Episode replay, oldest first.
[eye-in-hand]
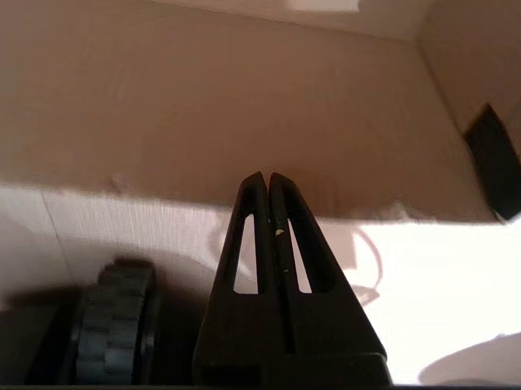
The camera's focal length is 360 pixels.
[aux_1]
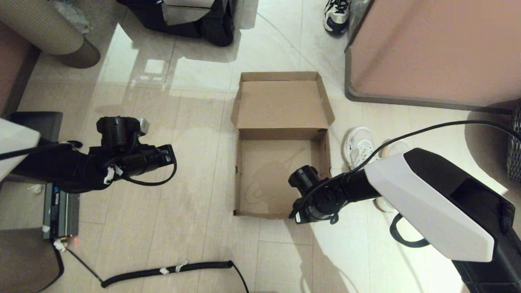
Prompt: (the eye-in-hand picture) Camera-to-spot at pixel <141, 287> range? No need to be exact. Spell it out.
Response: three hundred sixty millimetres

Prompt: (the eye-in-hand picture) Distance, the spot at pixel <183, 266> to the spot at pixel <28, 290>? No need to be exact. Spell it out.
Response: two hundred forty-five millimetres

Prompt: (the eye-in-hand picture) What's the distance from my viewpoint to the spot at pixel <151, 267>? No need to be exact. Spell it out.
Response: three hundred ninety-five millimetres

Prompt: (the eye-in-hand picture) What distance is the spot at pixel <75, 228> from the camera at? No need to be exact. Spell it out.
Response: three hundred sixty-nine millimetres

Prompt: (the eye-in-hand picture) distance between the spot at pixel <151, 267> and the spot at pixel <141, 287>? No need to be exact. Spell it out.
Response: thirty-eight millimetres

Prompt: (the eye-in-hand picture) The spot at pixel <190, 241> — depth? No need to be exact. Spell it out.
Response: three hundred sixty-four millimetres

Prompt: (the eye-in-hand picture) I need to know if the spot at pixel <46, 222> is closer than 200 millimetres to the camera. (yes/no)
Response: no

